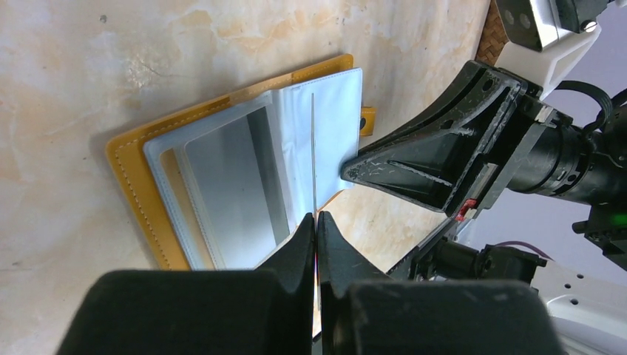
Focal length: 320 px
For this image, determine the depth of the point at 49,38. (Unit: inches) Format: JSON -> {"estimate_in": 3.9}
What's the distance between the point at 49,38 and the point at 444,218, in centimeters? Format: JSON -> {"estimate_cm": 56.4}
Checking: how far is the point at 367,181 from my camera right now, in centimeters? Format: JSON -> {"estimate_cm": 23.9}
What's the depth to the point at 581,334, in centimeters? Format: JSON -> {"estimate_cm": 64.2}
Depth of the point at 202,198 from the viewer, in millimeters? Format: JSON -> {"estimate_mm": 146}
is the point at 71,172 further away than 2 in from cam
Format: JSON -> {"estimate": true}
